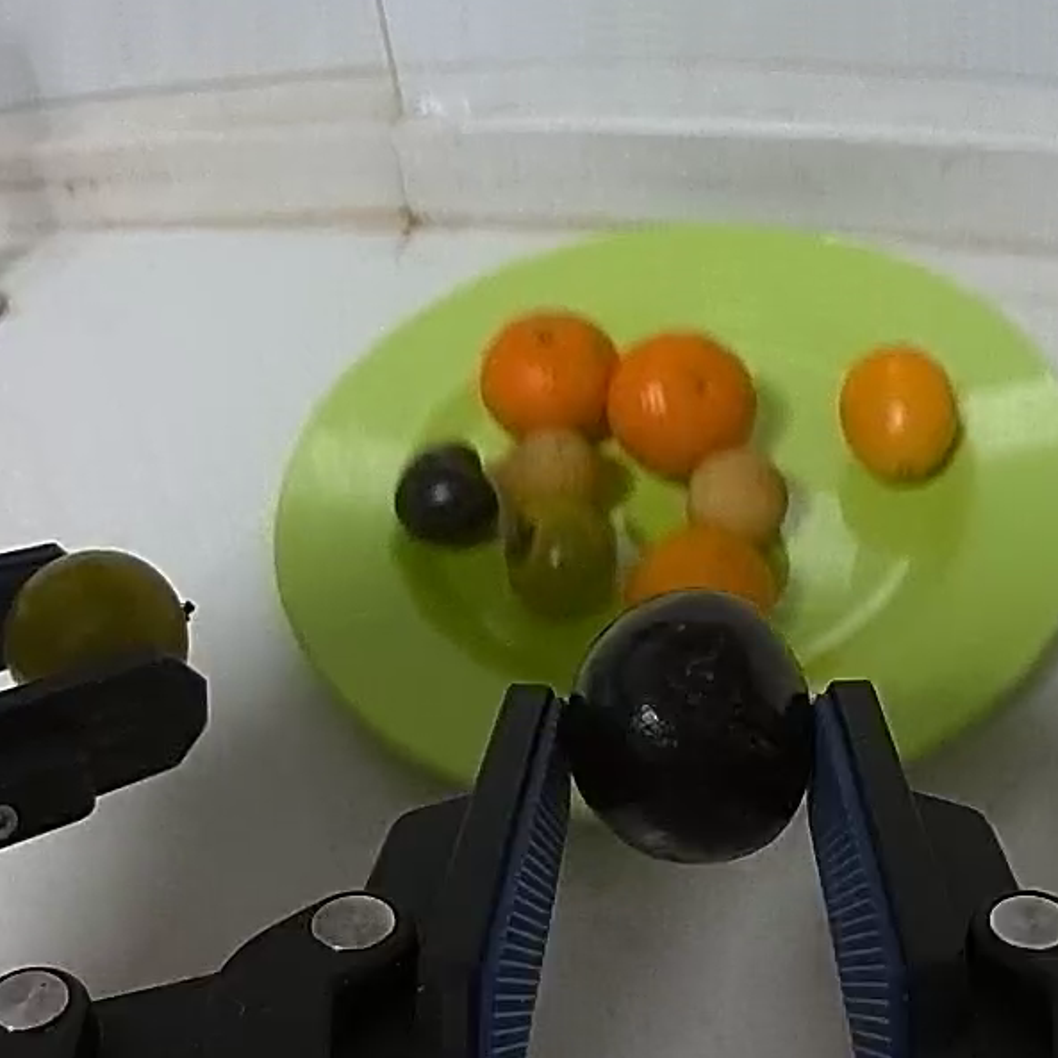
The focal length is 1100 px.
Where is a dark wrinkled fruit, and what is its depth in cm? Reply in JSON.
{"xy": [686, 734], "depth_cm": 10.7}
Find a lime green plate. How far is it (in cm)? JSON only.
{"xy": [942, 589], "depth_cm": 25.2}
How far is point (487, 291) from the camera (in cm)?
34.7
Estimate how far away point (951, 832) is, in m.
0.088
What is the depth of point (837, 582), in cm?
26.4
